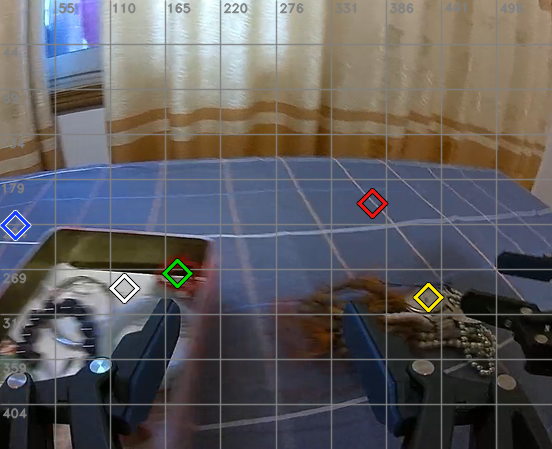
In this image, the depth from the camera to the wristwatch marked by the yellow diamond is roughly 8.2 inches.
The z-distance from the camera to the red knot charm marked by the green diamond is 8.6 inches.
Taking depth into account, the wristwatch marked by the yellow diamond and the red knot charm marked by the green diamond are 7.5 inches apart.
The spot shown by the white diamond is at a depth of 8.6 inches.
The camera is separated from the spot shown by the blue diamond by 10.5 inches.
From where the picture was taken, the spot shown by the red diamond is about 14.9 inches away.
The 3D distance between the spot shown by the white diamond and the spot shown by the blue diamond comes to 7.9 inches.
